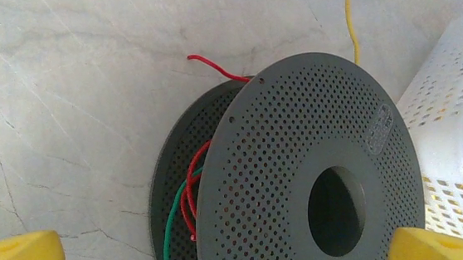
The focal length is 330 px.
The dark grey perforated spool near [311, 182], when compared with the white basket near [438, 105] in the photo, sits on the left.
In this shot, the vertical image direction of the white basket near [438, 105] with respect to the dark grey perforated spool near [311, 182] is up.
